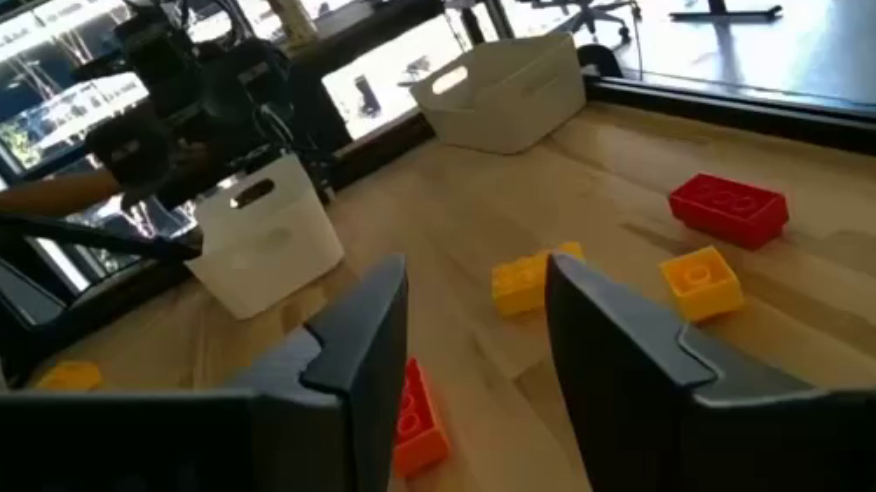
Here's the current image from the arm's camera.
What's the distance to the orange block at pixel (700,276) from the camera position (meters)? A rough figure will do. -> I'd estimate 0.31 m.
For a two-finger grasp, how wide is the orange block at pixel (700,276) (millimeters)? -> Roughly 32 mm.
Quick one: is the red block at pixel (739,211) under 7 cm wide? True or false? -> true
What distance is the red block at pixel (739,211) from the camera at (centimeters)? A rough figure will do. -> Maybe 34 cm.
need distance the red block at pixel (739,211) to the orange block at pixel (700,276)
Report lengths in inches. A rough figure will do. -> I'd say 2 in.
